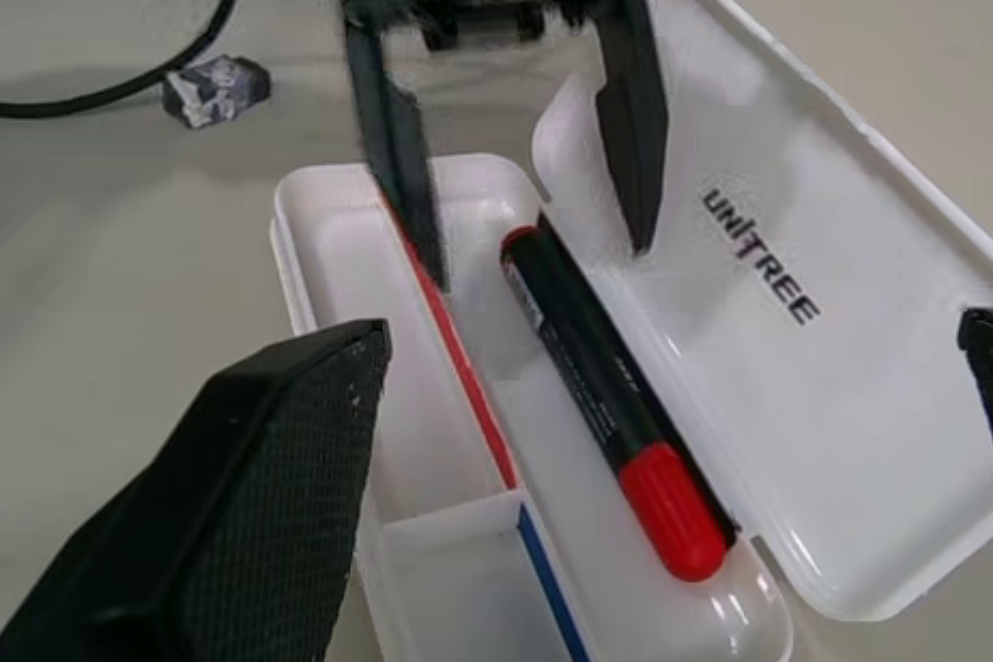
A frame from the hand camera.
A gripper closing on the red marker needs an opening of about twenty millimetres.
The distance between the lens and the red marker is two hundred sixteen millimetres.
